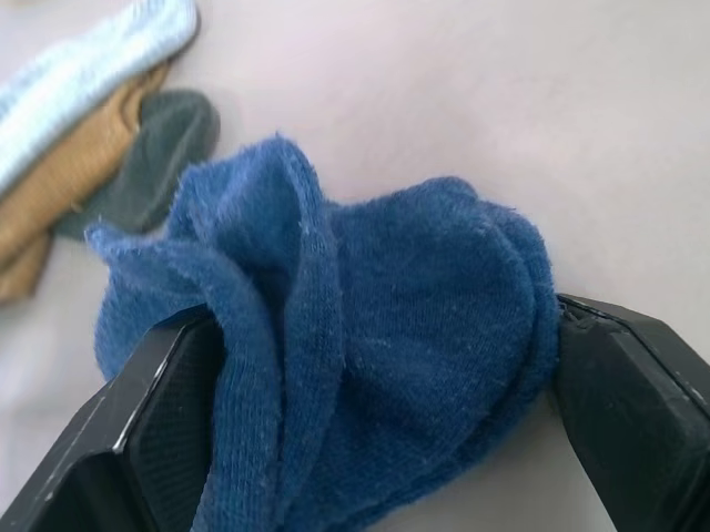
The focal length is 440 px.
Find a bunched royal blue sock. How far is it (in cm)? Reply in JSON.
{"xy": [366, 334], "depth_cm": 9.2}
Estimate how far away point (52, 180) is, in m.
0.201
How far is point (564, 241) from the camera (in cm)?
10.9
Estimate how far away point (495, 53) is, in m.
0.146
